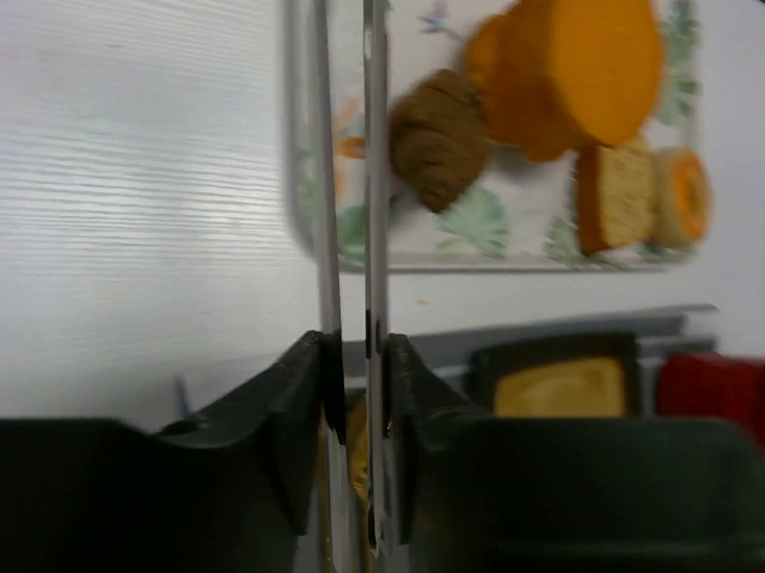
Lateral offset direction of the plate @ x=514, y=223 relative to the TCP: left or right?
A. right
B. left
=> A
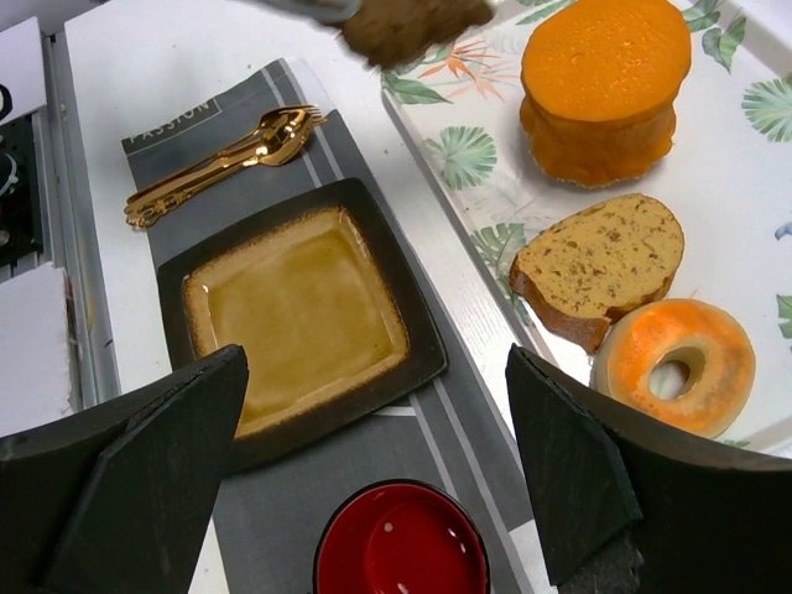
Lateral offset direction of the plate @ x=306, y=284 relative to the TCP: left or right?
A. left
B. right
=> A
